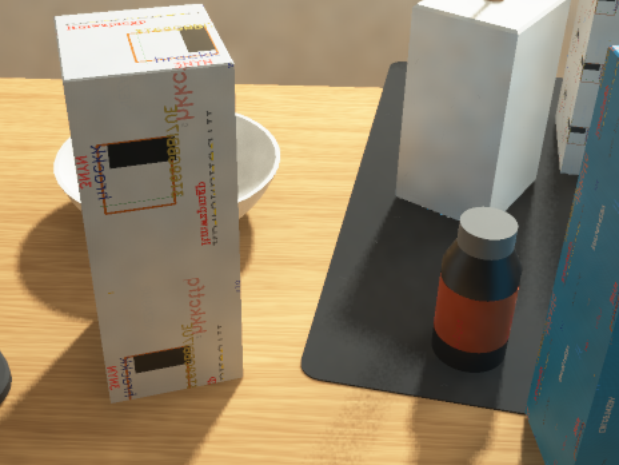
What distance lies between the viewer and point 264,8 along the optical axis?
3.345 ft

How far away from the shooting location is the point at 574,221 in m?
0.380

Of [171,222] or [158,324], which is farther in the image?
[158,324]

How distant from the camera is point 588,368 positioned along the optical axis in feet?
1.217

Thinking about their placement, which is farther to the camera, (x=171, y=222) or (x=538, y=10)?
(x=538, y=10)

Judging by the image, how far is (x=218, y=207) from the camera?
40.7cm

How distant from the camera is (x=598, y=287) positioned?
1.173 feet

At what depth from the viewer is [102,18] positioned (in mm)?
404

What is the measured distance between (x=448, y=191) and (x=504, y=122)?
7.1 cm

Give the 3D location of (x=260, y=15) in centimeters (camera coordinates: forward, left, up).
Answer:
(102.4, 5.9, 26.1)

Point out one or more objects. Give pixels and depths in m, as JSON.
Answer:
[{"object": "bottle", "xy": [478, 291], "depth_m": 0.449}, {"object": "box", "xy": [608, 12], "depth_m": 0.580}]

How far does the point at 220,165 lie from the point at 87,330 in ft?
0.550

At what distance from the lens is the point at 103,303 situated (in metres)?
0.419

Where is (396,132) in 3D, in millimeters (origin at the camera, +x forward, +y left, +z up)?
(703, -72, 82)

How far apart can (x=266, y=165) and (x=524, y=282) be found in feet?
0.628

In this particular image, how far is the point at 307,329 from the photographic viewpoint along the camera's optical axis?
0.510 m

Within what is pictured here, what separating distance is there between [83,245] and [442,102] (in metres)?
0.256
